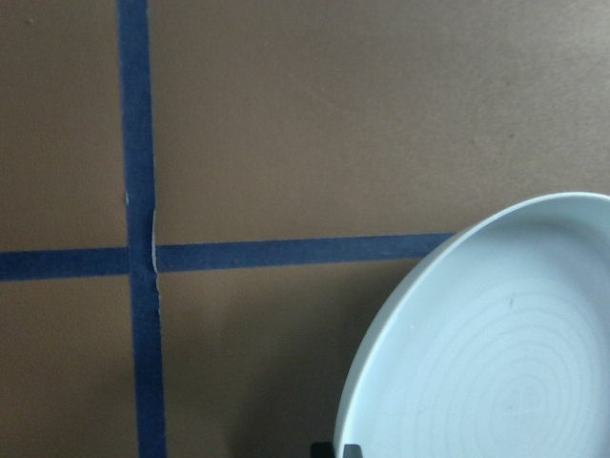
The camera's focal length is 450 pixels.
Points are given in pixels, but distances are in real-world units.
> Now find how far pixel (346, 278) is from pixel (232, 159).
67 mm
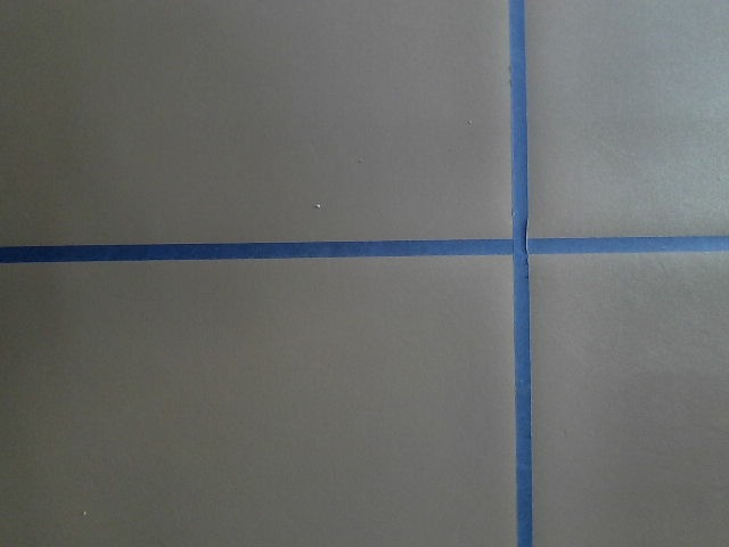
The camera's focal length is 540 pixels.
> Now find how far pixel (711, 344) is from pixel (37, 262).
436 mm
